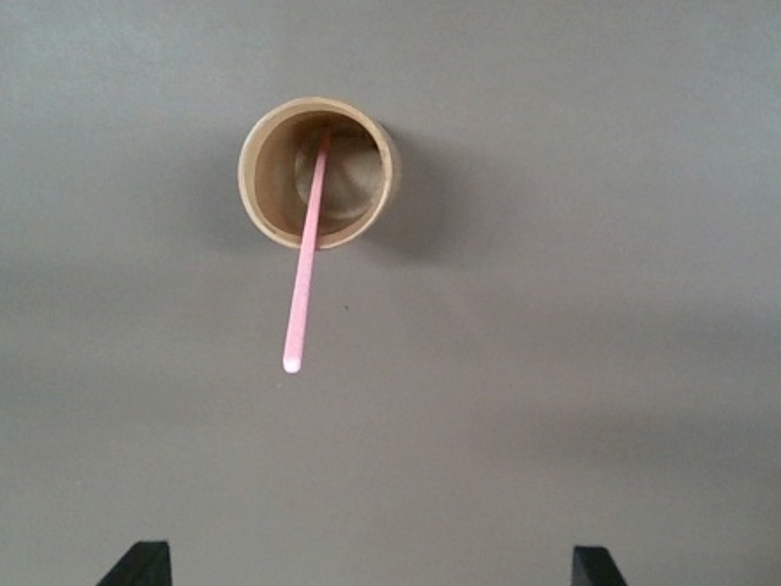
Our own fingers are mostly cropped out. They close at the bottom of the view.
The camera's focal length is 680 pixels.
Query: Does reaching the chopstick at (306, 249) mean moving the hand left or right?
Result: That's left.
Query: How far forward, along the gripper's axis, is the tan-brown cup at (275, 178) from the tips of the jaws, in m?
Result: About 0.271 m, forward only.
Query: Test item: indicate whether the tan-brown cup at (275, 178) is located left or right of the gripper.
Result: That's left.
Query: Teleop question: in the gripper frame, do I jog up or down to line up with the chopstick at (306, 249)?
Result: Go up.
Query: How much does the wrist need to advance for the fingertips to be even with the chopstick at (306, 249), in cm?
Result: 20.4 cm in the pointing direction.
